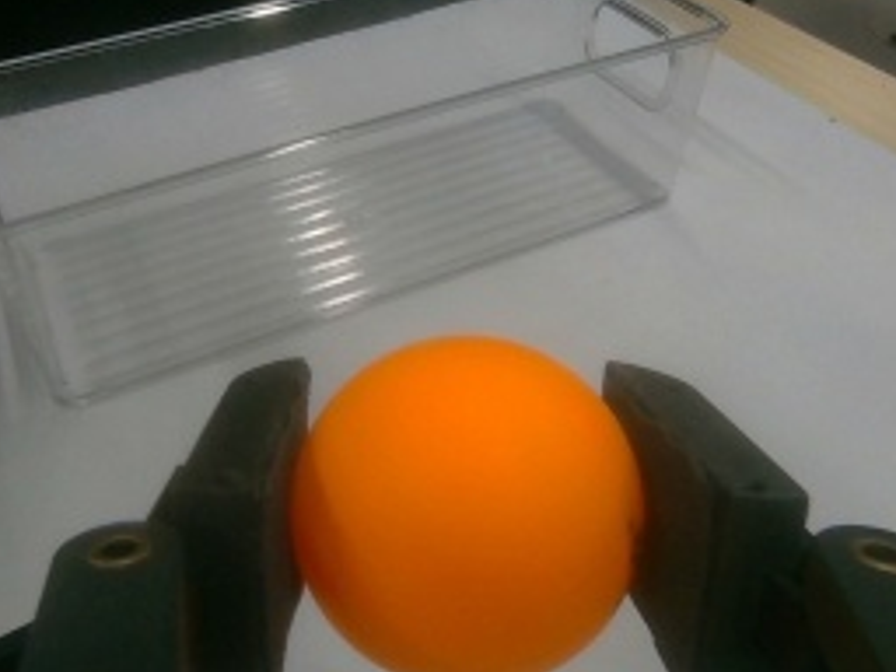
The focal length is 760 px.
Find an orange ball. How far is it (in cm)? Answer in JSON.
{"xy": [463, 481], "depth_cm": 6.3}
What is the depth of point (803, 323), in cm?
26.8
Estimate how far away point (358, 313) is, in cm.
27.7
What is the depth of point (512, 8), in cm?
32.8
